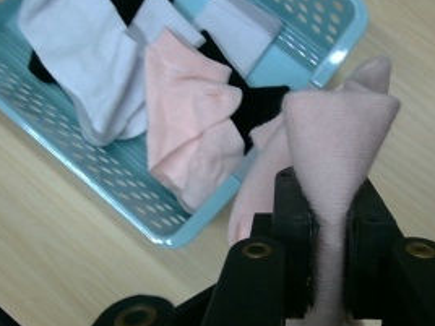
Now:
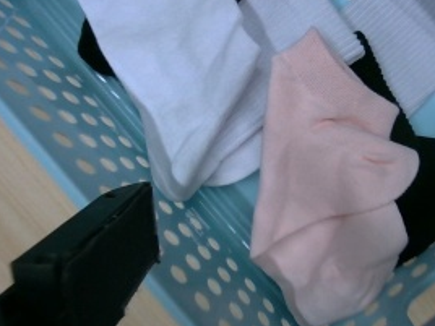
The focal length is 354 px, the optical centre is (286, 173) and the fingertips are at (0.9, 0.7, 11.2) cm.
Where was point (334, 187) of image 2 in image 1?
[193, 116]
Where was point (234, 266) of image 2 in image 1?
[143, 185]
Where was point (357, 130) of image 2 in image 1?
[202, 81]
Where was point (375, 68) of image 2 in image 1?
[215, 49]
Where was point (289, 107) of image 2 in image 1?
[158, 74]
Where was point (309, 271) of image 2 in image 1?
[186, 175]
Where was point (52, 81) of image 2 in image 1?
[9, 89]
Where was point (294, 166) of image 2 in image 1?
[166, 108]
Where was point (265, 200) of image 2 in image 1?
[151, 131]
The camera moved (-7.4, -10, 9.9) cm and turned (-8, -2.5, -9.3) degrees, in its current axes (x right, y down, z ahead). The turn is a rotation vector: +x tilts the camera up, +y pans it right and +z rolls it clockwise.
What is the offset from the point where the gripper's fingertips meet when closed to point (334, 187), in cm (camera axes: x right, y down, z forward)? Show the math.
Same point in image 1: (193, 116)
Lens distortion: small
Without the rotation = (193, 116) rotated by (8, 2.5, 9.3) degrees = (221, 51)
Disparity in y = 51 - 187 = -136 px
Pixels from centre = 51 - 173 = -122 px
Depth = (focal length * move down - pixels from centre * move ahead) / disparity = (354 * (-10) - (-122) * 9.9) / (-136) = (-3540 - (-1207.8)) / (-136) = -2332.2 / (-136) = 17.1 cm
Right of the camera = (x - centre x) * depth / focal length = (334 - 286) * 17.1 / 354 = 2.3 cm
Down from the camera = (y - centre y) * depth / focal length = (187 - 173) * 17.1 / 354 = 0.7 cm
From the fingertips = (right, down, depth) - fingertips = (2.3, 0.7, 17.1) - (0.9, 0.7, 11.2) = (1.4, 0.0, 5.9) cm
Between the fingers? no
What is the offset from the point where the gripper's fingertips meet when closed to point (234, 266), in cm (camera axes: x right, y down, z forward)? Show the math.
Same point in image 1: (143, 185)
Lens distortion: small
Without the rotation = (143, 185) rotated by (8, 2.5, 9.3) degrees = (163, 114)
Disparity in y = 114 - 266 = -152 px
Pixels from centre = 114 - 173 = -59 px
Depth = (focal length * move down - pixels from centre * move ahead) / disparity = (354 * (-10) - (-59) * 9.9) / (-152) = (-3540 - (-584.1)) / (-152) = -2955.9 / (-152) = 19.4 cm
Right of the camera = (x - centre x) * depth / focal length = (234 - 286) * 19.4 / 354 = -2.8 cm
Down from the camera = (y - centre y) * depth / focal length = (266 - 173) * 19.4 / 354 = 5.1 cm
From the fingertips = (right, down, depth) - fingertips = (-2.8, 5.1, 19.4) - (0.9, 0.7, 11.2) = (-3.7, 4.4, 8.2) cm
Between the fingers? no
